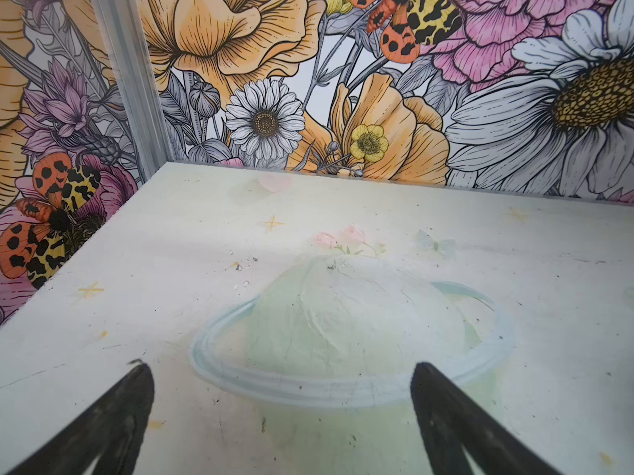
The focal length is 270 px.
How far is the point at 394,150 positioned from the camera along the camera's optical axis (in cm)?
44.1

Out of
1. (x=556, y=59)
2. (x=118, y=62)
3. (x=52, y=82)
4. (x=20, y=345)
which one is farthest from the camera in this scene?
(x=556, y=59)

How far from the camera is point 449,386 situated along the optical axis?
8.5 cm

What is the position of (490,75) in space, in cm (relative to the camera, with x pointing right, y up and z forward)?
(22.4, 20.0, 37.5)

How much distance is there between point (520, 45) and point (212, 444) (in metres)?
0.503

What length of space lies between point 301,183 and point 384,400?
287mm

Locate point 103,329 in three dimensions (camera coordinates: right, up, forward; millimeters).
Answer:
(-180, -73, 206)

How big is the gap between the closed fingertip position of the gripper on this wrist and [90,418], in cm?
5.6

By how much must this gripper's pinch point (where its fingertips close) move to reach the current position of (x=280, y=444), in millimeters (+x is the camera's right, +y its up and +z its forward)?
(-11, -75, 77)

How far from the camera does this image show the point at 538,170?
457 mm

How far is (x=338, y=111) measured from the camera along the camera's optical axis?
0.407 m

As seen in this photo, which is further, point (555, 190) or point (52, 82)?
point (555, 190)

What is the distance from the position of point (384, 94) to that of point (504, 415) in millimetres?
360

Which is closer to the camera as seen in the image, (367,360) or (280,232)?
(367,360)

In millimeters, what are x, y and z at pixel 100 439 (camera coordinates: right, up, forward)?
(-56, -49, 64)

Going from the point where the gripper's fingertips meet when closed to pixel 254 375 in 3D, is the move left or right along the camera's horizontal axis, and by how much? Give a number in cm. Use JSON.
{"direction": "left", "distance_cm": 3.5}

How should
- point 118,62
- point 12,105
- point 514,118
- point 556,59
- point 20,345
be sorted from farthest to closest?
point 514,118 → point 556,59 → point 118,62 → point 12,105 → point 20,345

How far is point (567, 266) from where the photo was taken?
1.079 feet

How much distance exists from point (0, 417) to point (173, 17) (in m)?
0.434

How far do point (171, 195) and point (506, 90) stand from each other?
0.475 metres

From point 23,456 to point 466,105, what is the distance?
21.61 inches

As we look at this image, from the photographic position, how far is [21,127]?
0.748 feet

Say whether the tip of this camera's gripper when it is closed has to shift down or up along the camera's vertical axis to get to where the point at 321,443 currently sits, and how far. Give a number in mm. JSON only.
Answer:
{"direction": "down", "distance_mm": 76}

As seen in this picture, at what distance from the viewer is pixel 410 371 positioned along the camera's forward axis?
8.63 inches

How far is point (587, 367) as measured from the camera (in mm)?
242

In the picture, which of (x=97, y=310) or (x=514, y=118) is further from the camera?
(x=514, y=118)

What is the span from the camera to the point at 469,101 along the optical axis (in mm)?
395
